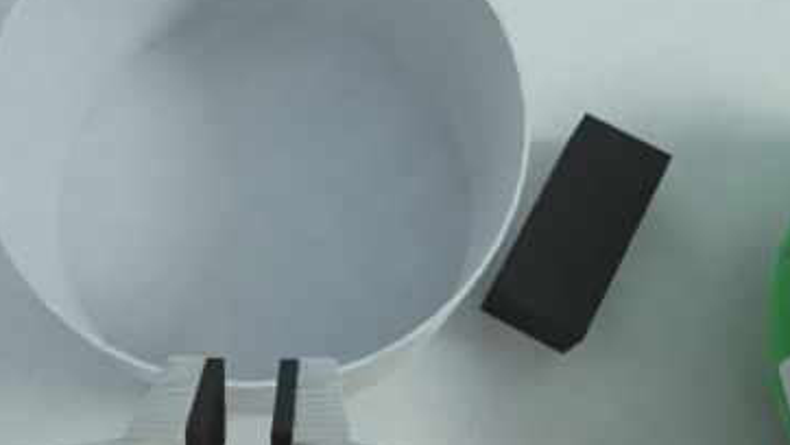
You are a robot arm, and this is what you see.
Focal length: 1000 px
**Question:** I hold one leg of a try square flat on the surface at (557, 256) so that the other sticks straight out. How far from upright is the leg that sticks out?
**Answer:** 0°.

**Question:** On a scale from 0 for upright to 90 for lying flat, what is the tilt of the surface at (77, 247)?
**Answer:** 90°.

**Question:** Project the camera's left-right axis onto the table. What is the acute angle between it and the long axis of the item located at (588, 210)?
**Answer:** 62°.

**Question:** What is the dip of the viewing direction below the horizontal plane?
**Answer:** 72°.

